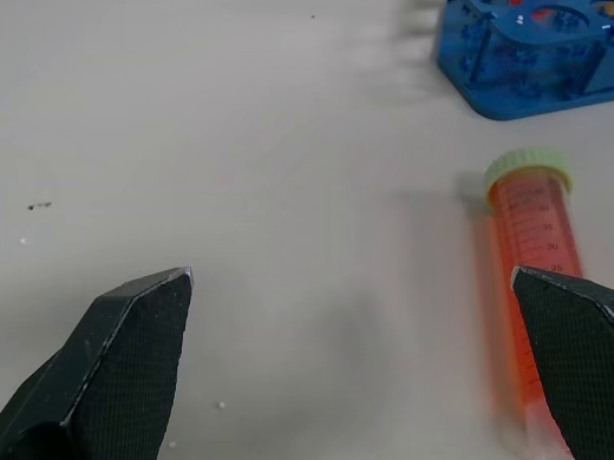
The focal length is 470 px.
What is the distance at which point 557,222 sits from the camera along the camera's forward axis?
172mm

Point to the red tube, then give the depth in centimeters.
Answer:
(540, 232), 17.0 centimeters

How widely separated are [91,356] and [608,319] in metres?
0.075

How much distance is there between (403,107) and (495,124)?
49 millimetres

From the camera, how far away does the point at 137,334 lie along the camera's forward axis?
0.073 m

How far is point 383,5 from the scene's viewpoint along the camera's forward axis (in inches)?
12.99

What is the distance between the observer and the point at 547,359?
0.286ft

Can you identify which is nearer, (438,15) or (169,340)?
(169,340)

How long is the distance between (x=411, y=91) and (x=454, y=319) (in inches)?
5.84

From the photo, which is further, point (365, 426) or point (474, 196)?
point (474, 196)

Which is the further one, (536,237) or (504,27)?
(504,27)

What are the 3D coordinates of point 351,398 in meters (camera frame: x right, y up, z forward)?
(0.014, -0.053, 0.145)

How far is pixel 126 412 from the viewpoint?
0.068 metres

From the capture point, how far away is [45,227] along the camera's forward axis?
199mm

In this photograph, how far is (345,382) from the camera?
149 millimetres

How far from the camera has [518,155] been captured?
0.619ft

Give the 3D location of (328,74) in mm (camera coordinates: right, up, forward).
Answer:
(12, 90, 276)

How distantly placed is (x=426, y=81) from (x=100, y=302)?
0.244 metres
